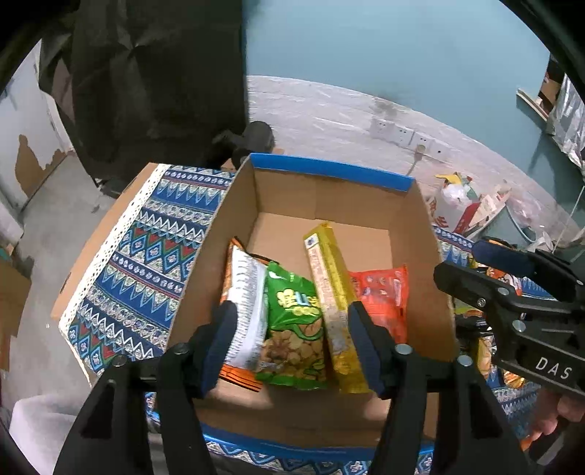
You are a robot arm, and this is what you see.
Please tell me whether the spot at 464,194 or the spot at 297,196 is farther from the camera.
the spot at 464,194
At what distance from the camera does the spot at 332,400 appear in mm? No need to be exact.
around 211 mm
I want to know how far the spot at 302,244 is from the camera. In mm, please. No need to be exact.
around 333 mm
Depth of the spot at 222,344 from the viewer in mm? No need to be exact.
around 90 mm
What depth would a depth sensor at the camera report for the spot at 446,171 in mm? No need to be exact.
around 750 mm
I'd like to know the distance between the spot at 222,344 and the spot at 302,244. In mm, please. No need to be exact.
around 252 mm
Checking: how far is the spot at 114,241 from my camera right now in mm? No need to be exact.
around 310 mm
How distant is the spot at 297,196 from the spot at 446,171 in mm? No need to be exact.
around 820 mm
